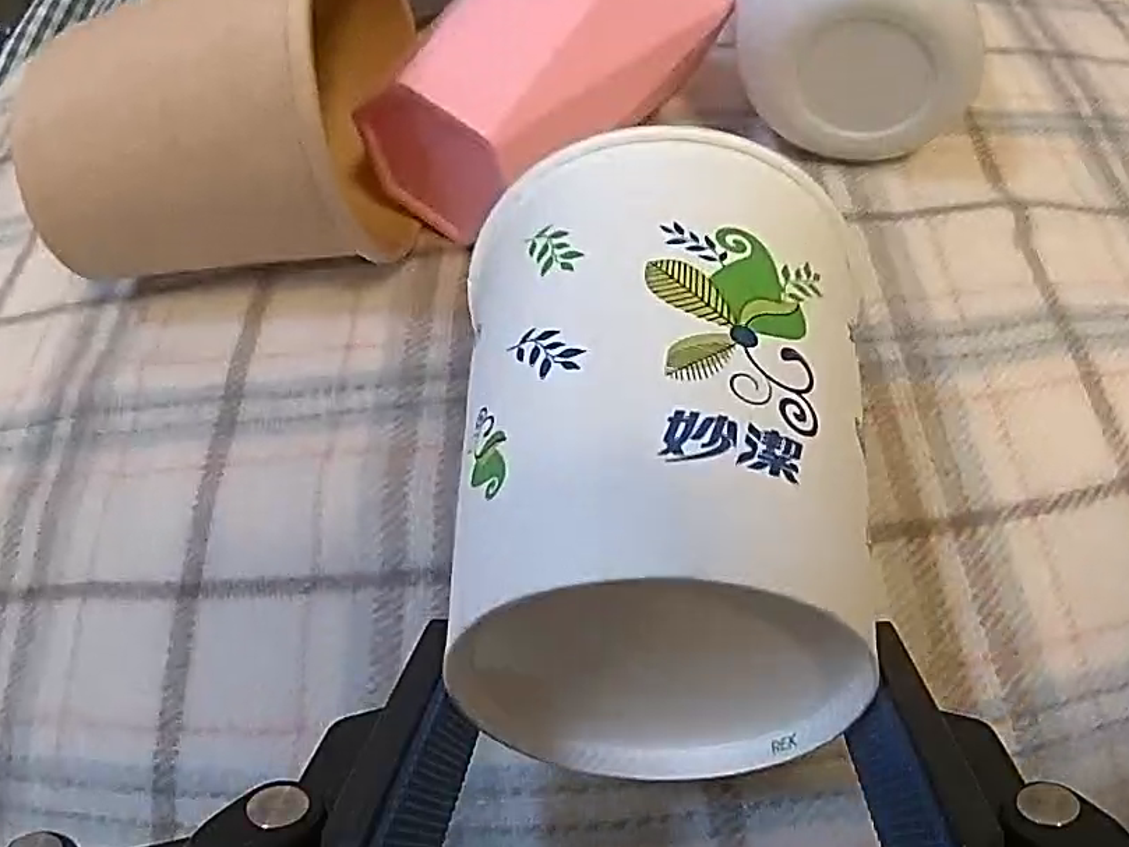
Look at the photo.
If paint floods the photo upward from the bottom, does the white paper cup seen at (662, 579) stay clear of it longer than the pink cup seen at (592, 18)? no
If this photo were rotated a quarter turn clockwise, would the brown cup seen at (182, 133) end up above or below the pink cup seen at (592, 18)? above
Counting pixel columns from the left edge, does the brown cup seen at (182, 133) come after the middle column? no
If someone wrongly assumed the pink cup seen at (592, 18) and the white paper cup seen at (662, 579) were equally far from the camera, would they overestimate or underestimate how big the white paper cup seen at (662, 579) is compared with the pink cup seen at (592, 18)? overestimate
